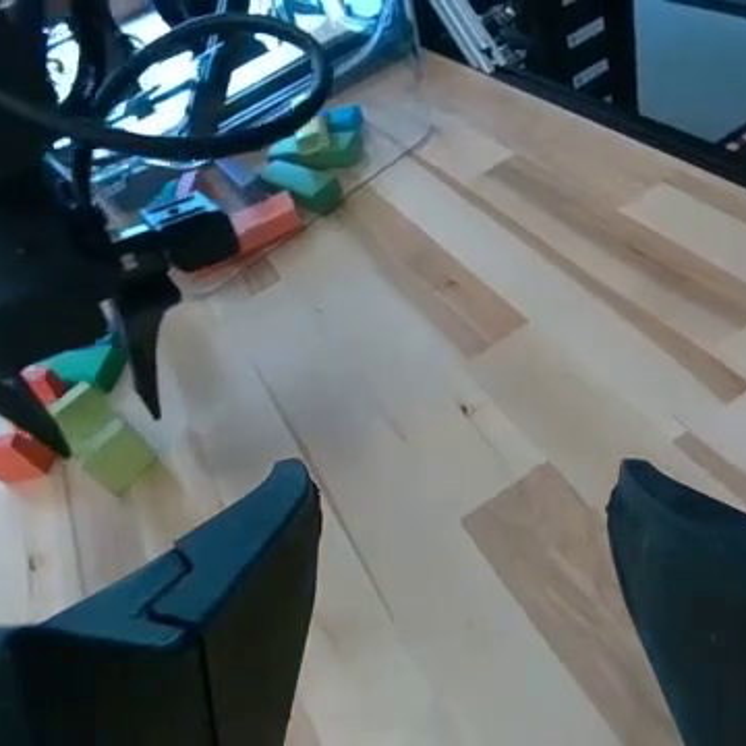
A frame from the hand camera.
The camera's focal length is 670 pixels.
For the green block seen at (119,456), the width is three centimetres.
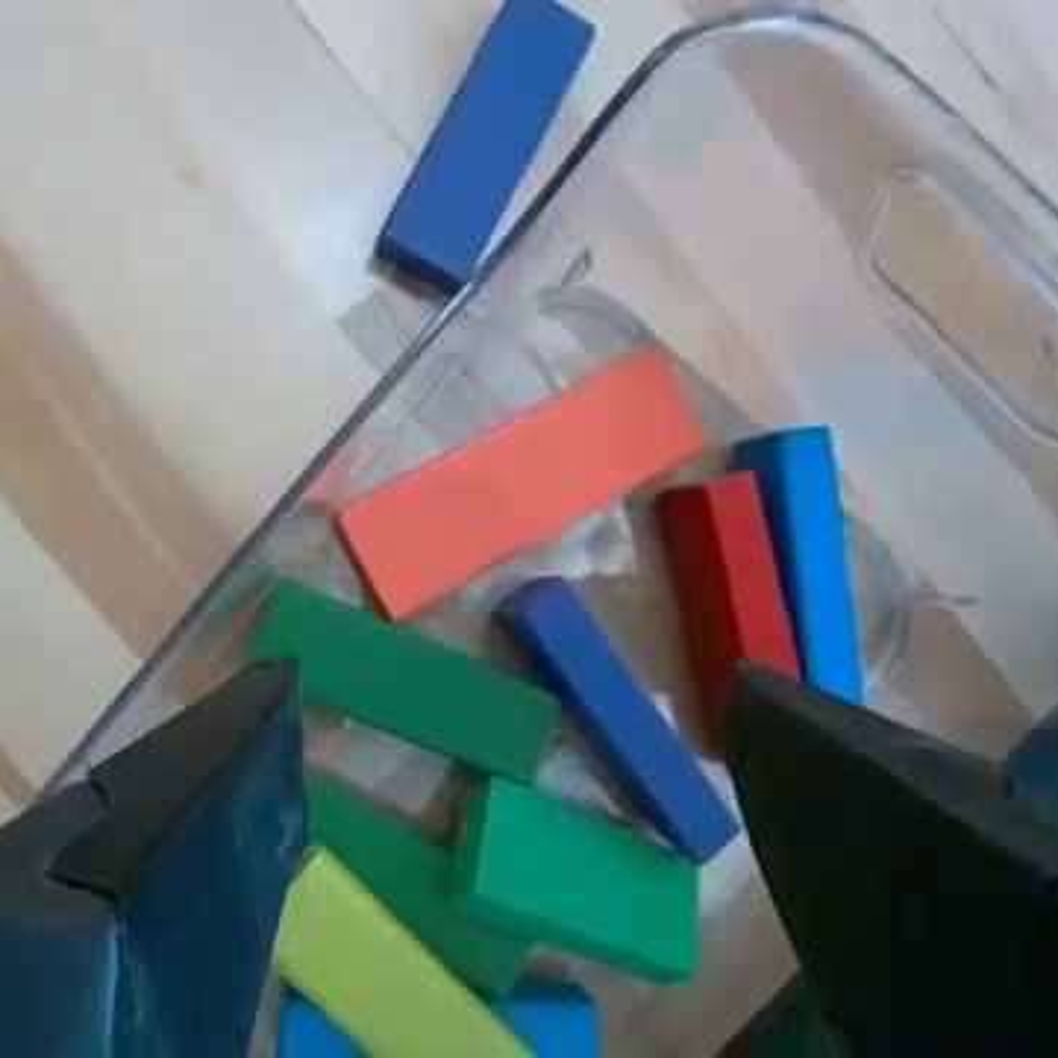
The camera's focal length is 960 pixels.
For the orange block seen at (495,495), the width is three centimetres.
